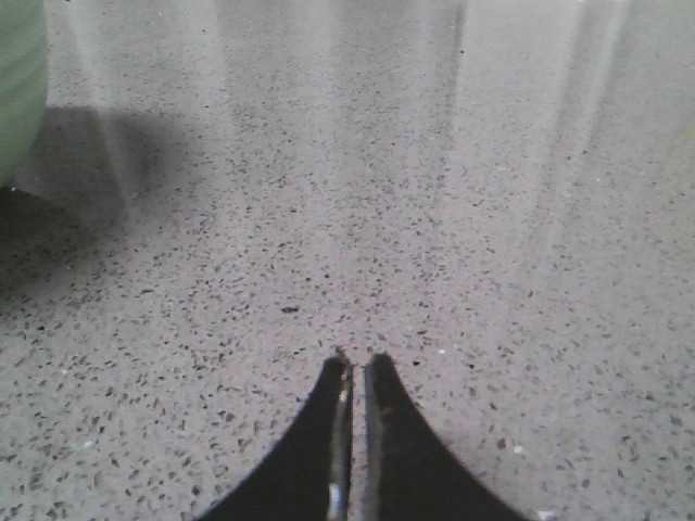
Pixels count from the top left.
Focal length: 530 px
As the crow flies, the green bowl @ <16, 86> to point <452, 471> is 200 millimetres.
In this image, the depth of the green bowl @ <16, 86> is roughly 192 millimetres.
The distance separating point <160, 492> and point <604, 188> is roughly 228 millimetres.
